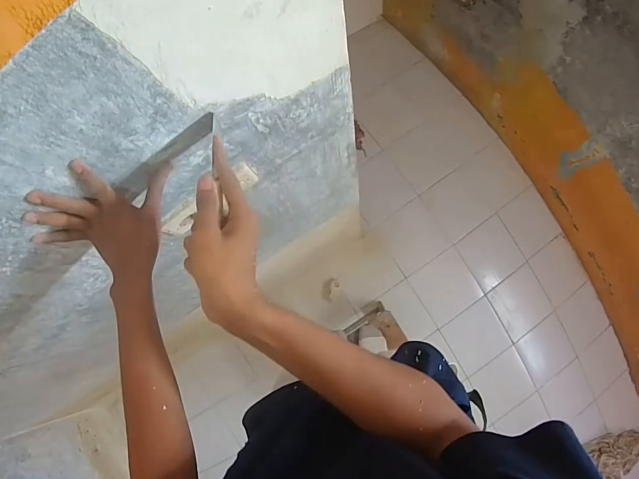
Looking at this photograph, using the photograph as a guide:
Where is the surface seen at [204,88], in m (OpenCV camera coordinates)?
(-0.104, -0.147, 0.364)

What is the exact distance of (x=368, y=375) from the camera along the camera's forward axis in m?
0.348

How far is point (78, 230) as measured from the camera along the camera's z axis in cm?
40.0

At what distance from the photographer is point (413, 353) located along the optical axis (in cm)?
56.1

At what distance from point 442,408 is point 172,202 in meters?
0.414

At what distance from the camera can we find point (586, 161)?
4.554 feet

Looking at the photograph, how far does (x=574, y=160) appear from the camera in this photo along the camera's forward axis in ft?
4.822

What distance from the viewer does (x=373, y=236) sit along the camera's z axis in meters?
2.014

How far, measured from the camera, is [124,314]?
0.405 m

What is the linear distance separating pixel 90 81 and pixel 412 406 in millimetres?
389

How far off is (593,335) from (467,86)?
4.618ft

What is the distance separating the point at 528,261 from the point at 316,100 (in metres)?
1.775

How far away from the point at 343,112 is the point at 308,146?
3.28 inches

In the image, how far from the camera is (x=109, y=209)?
1.326 ft

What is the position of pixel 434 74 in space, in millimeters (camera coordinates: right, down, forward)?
(639, -884, 2006)

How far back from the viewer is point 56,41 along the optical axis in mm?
202

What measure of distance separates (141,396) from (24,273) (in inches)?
8.95

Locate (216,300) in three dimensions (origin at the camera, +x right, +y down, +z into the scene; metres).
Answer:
(-0.087, 0.051, 0.335)

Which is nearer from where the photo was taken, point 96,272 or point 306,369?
point 306,369
